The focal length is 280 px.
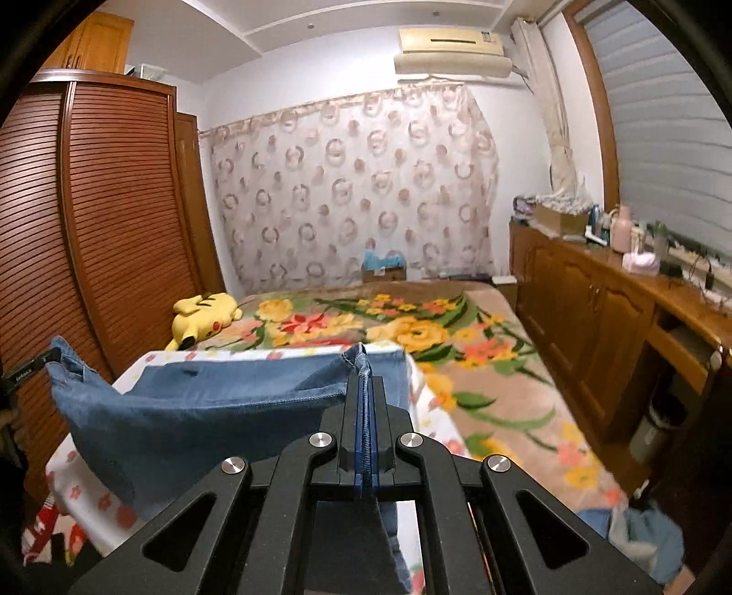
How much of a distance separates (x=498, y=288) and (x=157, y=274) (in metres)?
2.12

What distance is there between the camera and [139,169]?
888 millimetres

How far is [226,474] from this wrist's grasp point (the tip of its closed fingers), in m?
0.08

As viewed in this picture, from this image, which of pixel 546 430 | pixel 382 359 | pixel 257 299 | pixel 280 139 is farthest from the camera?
pixel 280 139

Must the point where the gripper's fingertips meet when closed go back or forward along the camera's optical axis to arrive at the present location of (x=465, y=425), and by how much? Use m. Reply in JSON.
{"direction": "forward", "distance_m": 0.505}

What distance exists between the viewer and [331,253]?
2.23 meters

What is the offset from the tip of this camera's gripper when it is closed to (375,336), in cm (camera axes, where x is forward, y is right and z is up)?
(98.7, 4.8, -4.4)

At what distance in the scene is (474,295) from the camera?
135.6 cm

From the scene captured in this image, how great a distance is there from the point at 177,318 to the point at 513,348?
1396 mm

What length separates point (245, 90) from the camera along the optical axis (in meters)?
1.68

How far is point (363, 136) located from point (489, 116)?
98.8 cm

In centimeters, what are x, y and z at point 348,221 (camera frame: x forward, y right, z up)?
(211.4, -11.1, 72.3)

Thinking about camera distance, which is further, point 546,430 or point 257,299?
point 257,299

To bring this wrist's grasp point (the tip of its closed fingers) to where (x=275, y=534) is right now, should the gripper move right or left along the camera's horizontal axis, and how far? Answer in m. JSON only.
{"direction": "left", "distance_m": 0.021}

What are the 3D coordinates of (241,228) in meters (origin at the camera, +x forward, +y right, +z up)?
(2.201, -1.034, 0.743)

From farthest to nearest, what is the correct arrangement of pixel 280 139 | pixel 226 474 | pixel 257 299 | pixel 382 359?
1. pixel 280 139
2. pixel 257 299
3. pixel 382 359
4. pixel 226 474

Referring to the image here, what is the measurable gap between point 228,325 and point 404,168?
1.61m

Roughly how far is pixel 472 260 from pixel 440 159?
81.1 centimetres

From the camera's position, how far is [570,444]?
48.8cm

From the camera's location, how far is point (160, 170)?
103.3 centimetres

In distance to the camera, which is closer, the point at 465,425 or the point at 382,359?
the point at 382,359

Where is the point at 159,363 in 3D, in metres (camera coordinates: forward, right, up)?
(0.558, -0.490, -0.116)

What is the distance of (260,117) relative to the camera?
1789 millimetres

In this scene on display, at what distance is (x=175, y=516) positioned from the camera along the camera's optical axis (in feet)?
0.15

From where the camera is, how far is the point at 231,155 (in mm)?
1927

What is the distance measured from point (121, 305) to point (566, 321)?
2.13 metres
